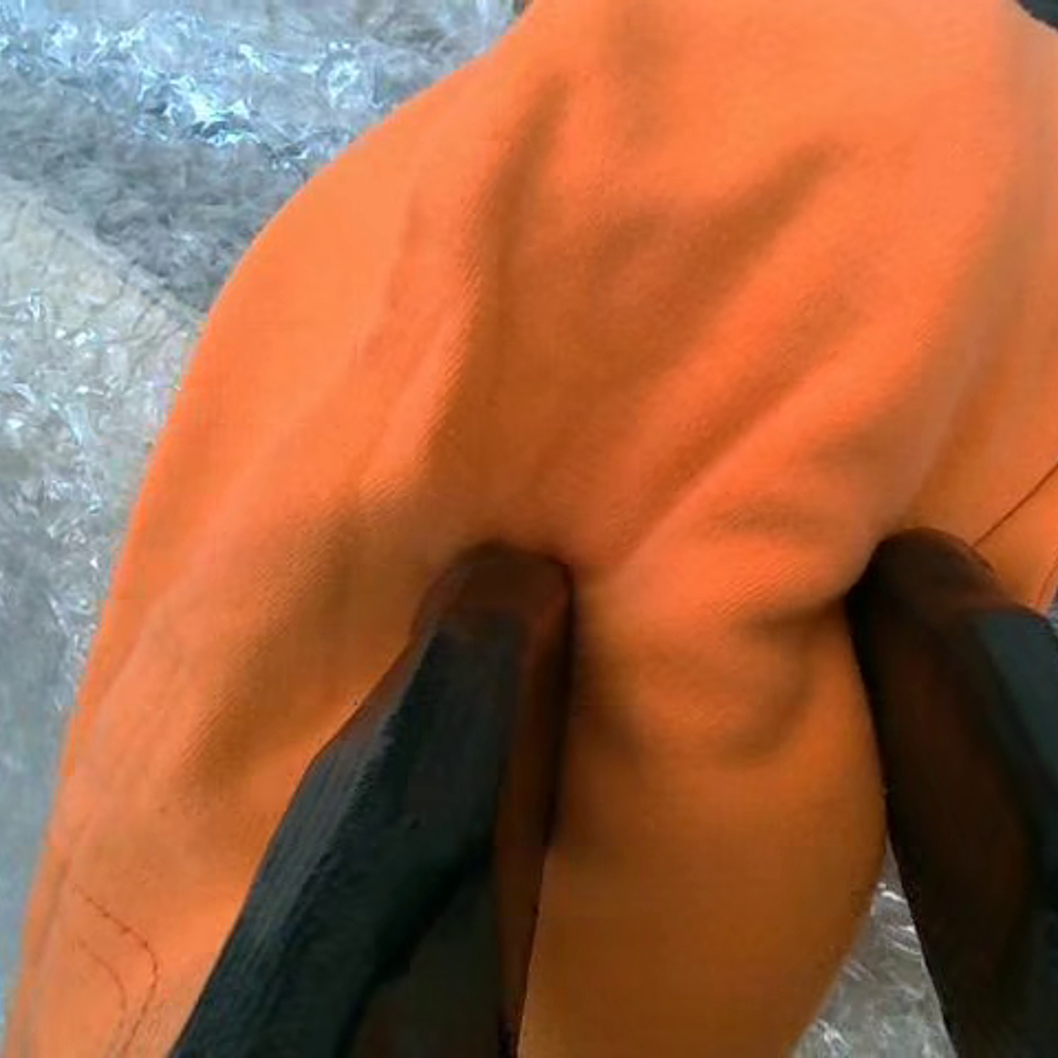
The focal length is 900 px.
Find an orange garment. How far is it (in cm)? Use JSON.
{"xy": [706, 296], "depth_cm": 8.5}
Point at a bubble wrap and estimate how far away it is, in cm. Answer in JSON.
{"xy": [122, 137], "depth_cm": 13.8}
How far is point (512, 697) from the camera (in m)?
0.068
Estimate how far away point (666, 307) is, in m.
0.086
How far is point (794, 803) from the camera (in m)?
0.084
